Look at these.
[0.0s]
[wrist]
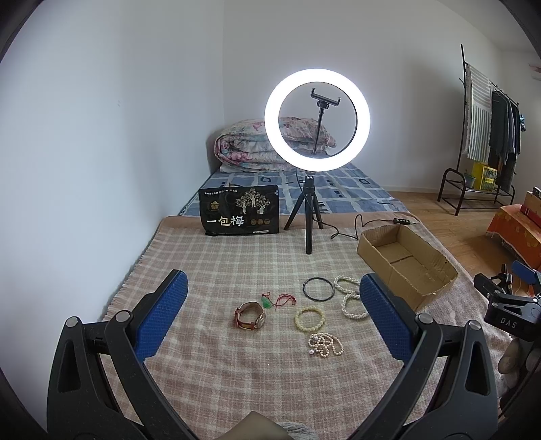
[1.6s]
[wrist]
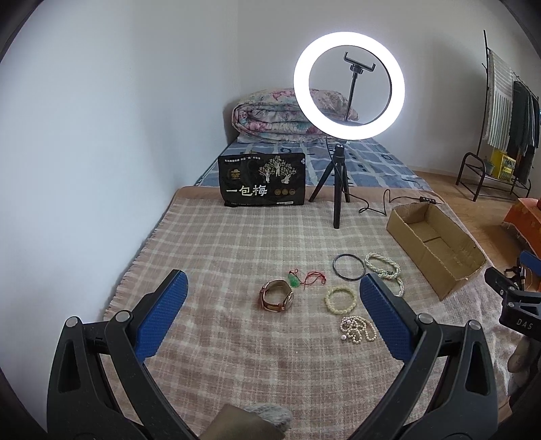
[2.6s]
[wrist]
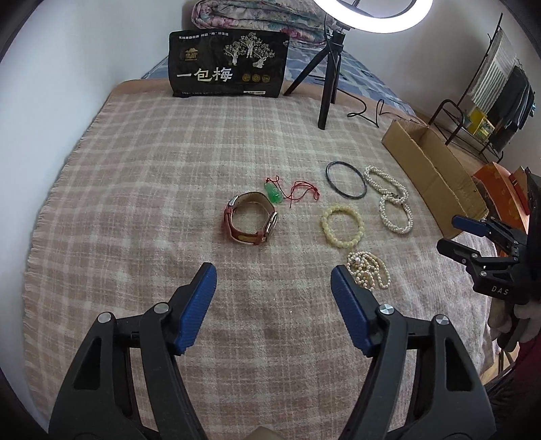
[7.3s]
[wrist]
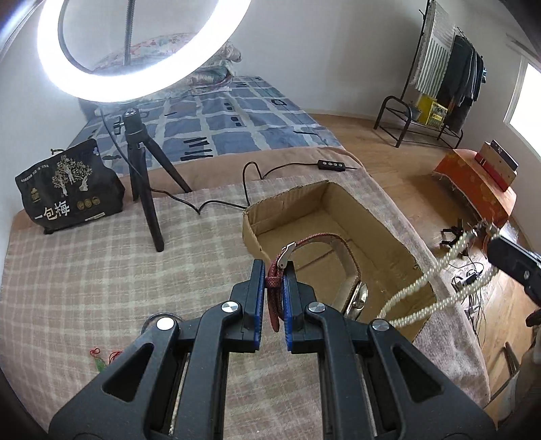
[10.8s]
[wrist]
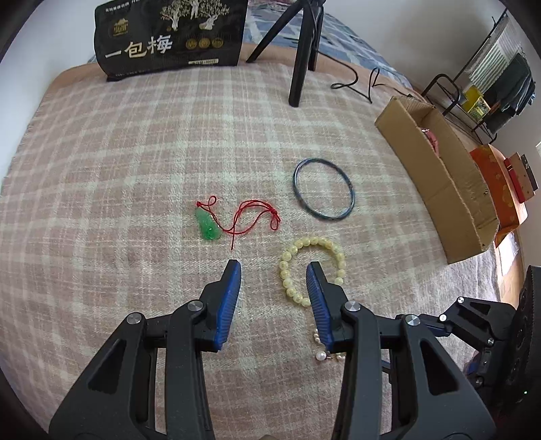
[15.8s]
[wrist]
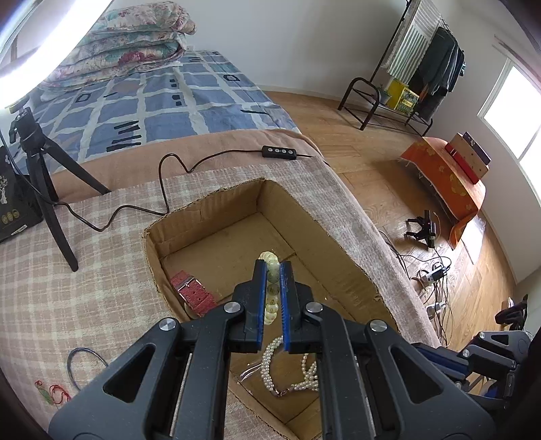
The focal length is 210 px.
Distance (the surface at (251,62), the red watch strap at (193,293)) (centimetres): 154.4
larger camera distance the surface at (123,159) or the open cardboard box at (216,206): surface at (123,159)
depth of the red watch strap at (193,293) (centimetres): 15.3
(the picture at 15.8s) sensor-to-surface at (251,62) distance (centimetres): 119.2
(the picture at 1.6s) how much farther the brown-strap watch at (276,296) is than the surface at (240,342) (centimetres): 7.4
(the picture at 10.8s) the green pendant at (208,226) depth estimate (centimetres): 16.3
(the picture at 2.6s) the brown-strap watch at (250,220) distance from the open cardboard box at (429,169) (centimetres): 31.2
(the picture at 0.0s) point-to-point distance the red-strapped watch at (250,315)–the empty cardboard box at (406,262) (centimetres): 42.8
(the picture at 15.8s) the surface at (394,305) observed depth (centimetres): 25.8
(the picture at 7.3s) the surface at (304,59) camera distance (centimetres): 123.0
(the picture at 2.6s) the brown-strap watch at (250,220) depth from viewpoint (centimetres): 23.3
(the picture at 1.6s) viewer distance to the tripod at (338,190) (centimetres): 49.7
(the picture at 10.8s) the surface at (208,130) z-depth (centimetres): 20.2
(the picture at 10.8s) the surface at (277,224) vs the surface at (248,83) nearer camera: surface at (277,224)
